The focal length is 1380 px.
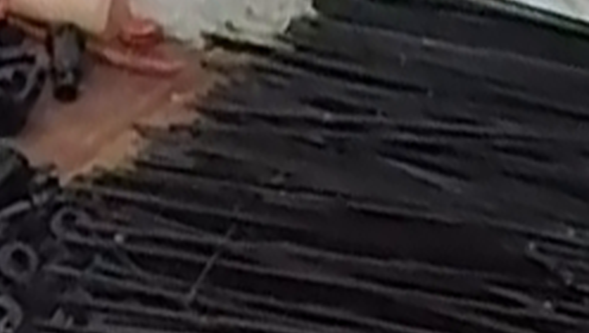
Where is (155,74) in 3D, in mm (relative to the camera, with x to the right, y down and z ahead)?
(-79, -52, 804)

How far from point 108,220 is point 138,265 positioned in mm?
35

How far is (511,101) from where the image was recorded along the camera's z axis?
25.63 inches

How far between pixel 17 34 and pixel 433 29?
27.1cm

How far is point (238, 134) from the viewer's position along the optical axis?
0.645 metres

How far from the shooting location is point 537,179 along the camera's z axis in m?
0.605

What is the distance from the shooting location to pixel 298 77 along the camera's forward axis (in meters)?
0.675

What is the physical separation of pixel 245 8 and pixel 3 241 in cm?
25.2

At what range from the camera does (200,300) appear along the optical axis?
22.94 inches

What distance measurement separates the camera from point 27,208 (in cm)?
66.0

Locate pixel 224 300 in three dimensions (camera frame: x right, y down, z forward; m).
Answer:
(-0.029, 0.056, 0.584)

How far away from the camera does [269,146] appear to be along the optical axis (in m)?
0.641

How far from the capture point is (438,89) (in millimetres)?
666

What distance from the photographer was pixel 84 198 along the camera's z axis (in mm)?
647

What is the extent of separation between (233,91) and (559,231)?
7.10 inches

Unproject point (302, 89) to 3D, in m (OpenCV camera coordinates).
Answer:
(0.004, -0.037, 0.668)
